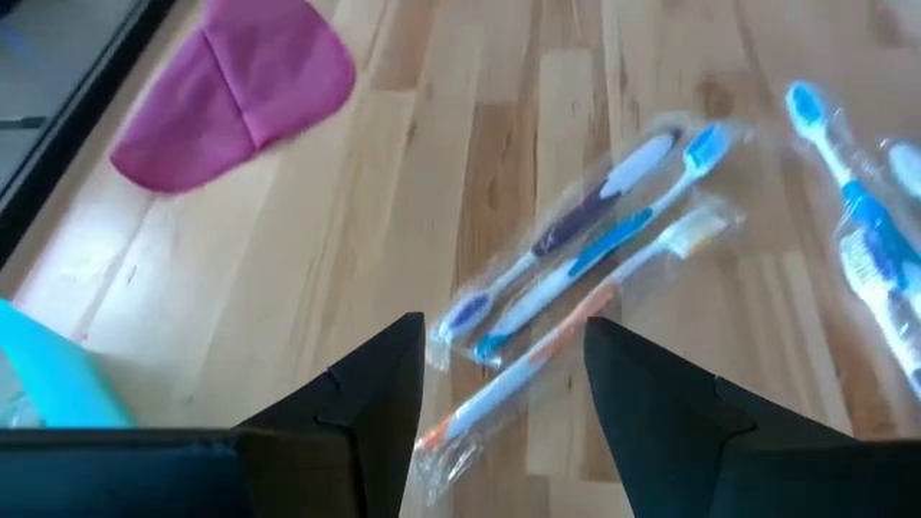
For the fingertips to be even with the blue-and-white toothbrush at column 881, row 259, the arm must advance 10.2 cm.
To line the gripper up with the blue-and-white toothbrush at column 881, row 259, it needs to move 18.0 cm right.
